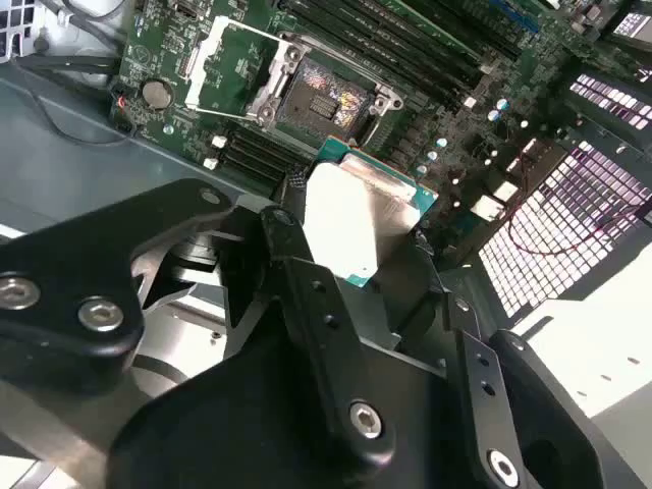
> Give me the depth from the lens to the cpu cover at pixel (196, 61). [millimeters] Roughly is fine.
242 millimeters
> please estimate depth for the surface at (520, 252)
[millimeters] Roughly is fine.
288 millimeters
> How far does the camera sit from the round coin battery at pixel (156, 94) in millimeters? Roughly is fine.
296 millimeters
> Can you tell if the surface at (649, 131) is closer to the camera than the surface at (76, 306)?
Nope
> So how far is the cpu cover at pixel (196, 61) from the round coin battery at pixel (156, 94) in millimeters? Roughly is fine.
71 millimeters
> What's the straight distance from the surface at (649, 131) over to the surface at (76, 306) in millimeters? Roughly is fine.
263 millimeters
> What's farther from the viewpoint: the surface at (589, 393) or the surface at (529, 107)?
The surface at (589, 393)
